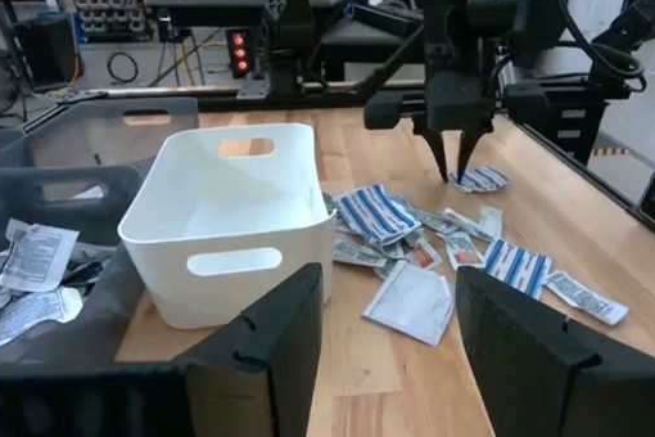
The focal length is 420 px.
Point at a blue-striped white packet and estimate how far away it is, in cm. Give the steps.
Pixel: (515, 265)
Edges: (484, 255), (544, 278)
Size in the image = √((544 − 484)² + (278 − 255)²) = 64 px
True size ≈ 5.0 cm
Depth = focal length × true size / size in the image = 420 × 5.0 / 64 = 32.8 cm
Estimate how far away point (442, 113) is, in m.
0.376
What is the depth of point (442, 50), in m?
0.384
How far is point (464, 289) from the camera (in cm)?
9.9
